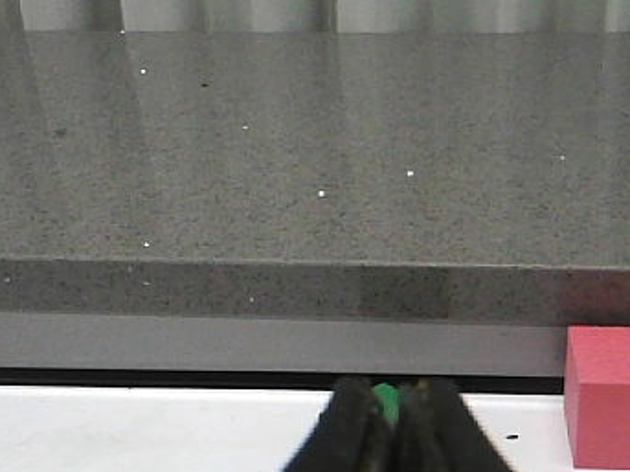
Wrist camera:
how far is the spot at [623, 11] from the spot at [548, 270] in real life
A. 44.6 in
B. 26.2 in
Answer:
B.
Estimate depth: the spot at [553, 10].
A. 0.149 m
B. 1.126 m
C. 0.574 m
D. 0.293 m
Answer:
B.
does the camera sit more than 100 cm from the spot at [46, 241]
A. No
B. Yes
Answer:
A.
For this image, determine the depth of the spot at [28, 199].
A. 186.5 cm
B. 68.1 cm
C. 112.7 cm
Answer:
B.
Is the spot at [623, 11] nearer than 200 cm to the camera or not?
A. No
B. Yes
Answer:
B.
